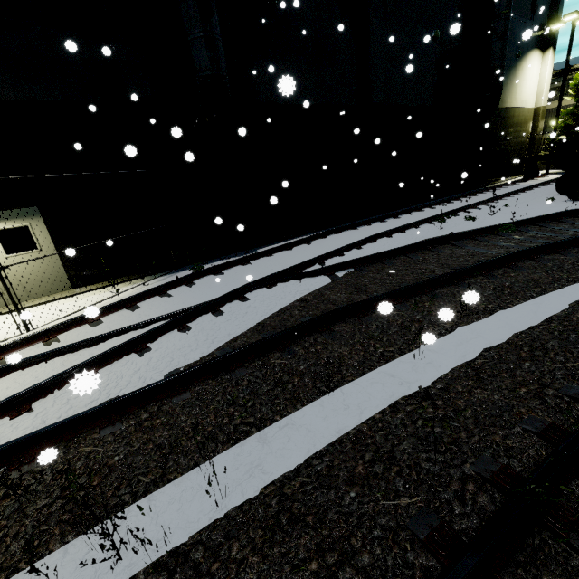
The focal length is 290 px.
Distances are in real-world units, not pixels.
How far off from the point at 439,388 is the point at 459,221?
9.85 m

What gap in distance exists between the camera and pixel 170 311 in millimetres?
5707

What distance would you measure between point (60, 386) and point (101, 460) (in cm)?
156

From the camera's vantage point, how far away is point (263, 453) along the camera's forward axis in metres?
2.78

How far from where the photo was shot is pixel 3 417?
11.1ft

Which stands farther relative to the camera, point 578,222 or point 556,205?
point 556,205

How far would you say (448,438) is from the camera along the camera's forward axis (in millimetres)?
2562

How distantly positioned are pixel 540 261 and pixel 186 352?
7114 millimetres

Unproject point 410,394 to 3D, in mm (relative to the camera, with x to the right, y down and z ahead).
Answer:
(1344, 1173, 3221)

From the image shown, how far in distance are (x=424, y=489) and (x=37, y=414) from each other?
4.14 m

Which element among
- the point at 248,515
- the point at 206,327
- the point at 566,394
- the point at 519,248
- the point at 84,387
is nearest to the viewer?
the point at 84,387

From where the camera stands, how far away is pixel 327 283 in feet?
20.9

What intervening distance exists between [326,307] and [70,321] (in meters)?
4.85

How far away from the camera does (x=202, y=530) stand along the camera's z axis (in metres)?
2.21

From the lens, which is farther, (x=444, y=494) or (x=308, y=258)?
(x=308, y=258)

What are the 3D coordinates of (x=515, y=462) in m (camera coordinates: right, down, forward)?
(1.76, 1.35, 2.26)

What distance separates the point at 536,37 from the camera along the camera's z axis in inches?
826

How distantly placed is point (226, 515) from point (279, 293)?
4.07 m

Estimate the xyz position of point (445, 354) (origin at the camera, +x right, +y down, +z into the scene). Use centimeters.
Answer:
(205, 85, 380)

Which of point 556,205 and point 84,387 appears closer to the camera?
point 84,387

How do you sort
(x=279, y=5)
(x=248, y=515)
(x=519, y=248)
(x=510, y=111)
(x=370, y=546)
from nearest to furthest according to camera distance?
1. (x=370, y=546)
2. (x=248, y=515)
3. (x=519, y=248)
4. (x=279, y=5)
5. (x=510, y=111)

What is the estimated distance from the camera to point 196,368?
3.62 meters

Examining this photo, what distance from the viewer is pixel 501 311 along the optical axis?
182 inches
